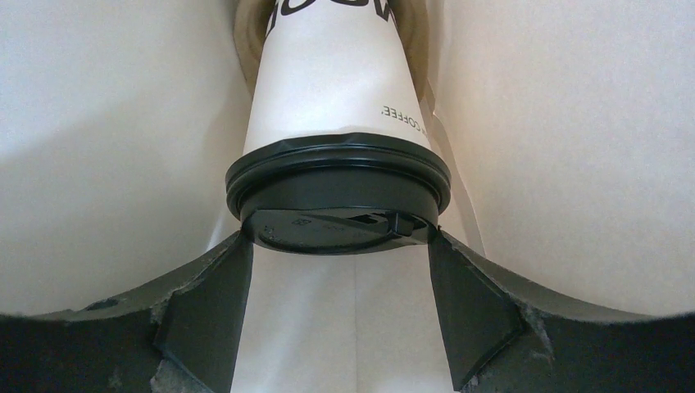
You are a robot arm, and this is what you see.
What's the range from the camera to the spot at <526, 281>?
About 3.6 inches
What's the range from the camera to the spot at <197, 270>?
About 3.8 inches
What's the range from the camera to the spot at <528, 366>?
About 2.7 inches
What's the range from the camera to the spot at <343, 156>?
About 4.5 inches
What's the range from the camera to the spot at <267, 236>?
About 5.6 inches
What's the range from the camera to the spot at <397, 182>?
About 4.9 inches
